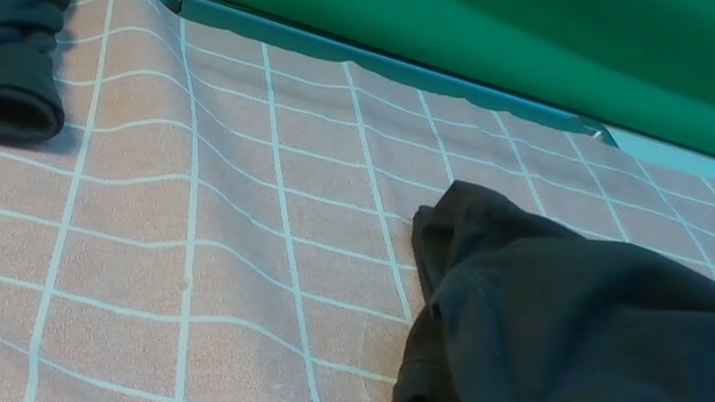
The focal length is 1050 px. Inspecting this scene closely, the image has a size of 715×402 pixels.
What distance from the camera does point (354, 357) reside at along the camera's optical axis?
37.9 cm

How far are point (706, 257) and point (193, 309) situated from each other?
323mm

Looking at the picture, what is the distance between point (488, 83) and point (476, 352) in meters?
0.344

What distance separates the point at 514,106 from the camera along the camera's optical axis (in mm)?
662

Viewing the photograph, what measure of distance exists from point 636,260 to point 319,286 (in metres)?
0.123

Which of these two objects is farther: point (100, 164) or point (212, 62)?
point (212, 62)

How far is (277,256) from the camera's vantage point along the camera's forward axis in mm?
415

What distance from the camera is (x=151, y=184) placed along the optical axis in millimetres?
410

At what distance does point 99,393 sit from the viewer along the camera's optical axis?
0.308 metres

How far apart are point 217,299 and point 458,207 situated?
0.136 meters

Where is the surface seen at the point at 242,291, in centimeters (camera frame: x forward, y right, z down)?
(37.2, -4.1, 3.2)

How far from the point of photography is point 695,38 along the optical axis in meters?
0.691

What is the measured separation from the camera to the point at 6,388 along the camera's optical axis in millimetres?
286

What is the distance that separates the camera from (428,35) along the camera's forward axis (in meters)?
0.654

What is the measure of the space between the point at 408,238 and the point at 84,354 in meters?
0.188

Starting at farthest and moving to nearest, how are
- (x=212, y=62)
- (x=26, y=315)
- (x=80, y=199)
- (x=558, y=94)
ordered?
1. (x=558, y=94)
2. (x=212, y=62)
3. (x=80, y=199)
4. (x=26, y=315)

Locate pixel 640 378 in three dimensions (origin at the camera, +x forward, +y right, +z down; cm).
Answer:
(39.8, 10.2, 6.5)

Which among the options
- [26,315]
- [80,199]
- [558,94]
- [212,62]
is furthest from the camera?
[558,94]

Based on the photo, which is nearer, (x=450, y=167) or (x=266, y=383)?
(x=266, y=383)

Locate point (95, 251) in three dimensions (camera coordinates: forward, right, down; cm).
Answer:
(37.0, -9.4, 1.8)

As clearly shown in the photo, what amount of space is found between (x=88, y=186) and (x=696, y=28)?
1.415ft

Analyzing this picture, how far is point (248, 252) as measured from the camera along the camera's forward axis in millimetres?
399
